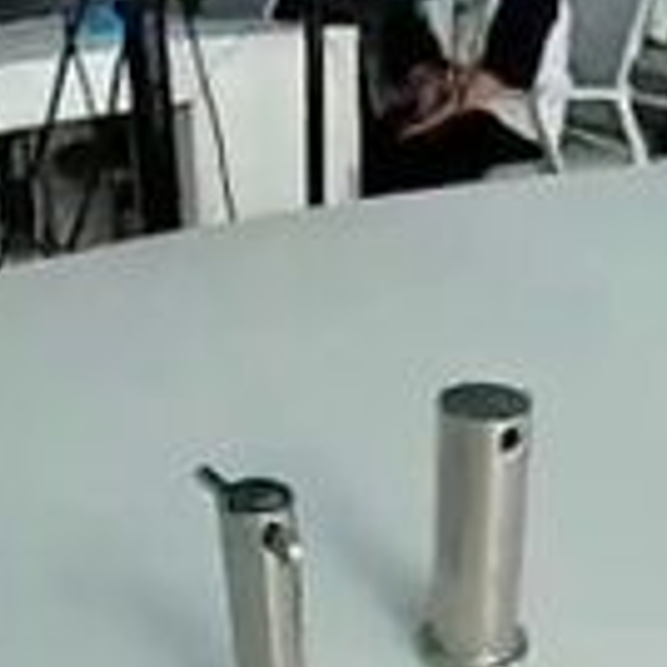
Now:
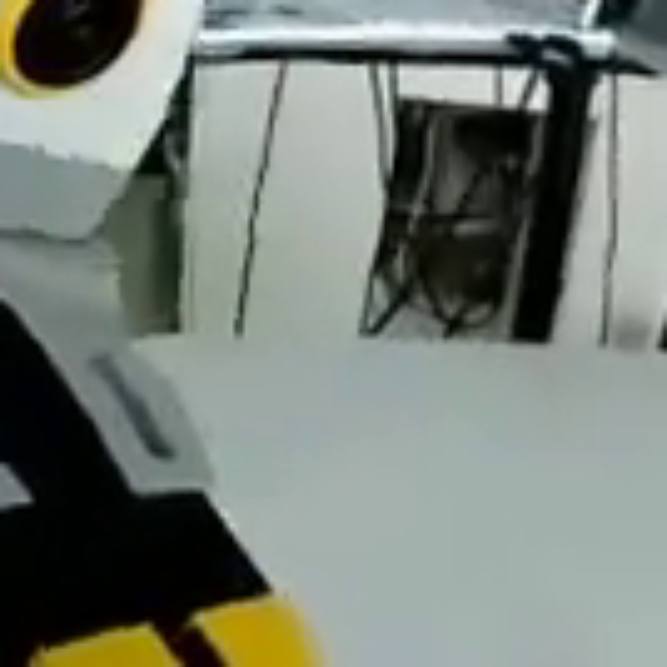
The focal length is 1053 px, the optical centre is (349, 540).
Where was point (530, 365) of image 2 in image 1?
[168, 246]
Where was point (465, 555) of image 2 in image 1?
[137, 401]
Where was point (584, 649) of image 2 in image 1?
[291, 437]
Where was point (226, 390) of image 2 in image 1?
out of view
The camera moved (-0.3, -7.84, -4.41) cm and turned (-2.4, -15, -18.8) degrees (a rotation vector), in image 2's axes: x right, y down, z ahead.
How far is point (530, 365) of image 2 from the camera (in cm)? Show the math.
Same point in image 1: (168, 246)
Lens distortion: too large to triangulate
Depth ≈ 58.1 cm
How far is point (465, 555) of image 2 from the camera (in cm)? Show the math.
Same point in image 1: (137, 401)
Lens distortion: small
Corrected for the turn = (137, 401) rotated by (2.4, 15, 18.8) degrees = (473, 342)
Disparity in y = 342 − 555 = -213 px
Pixels from centre = 342 − 540 = -198 px
Depth = (focal length × move down − pixels from centre × move ahead) / disparity = (1053 × (-7.84) − (-198) × (-4.41)) / (-213) = (-8255.52 − 873.18) / (-213) = -9128.7 / (-213) = 42.9 cm
